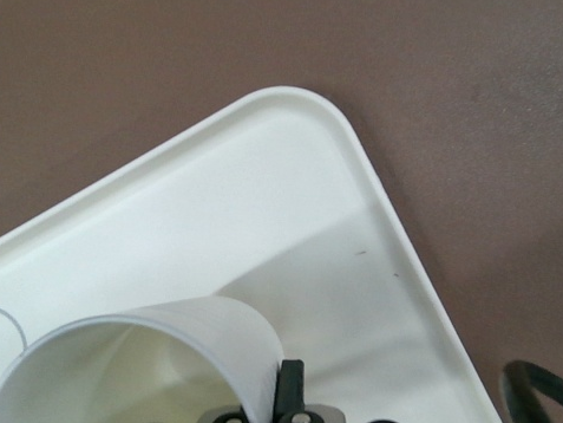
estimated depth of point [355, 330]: 19.0cm
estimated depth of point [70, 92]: 22.1cm
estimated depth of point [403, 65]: 18.8cm
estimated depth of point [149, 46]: 21.2cm
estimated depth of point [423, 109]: 18.6cm
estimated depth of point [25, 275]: 22.5cm
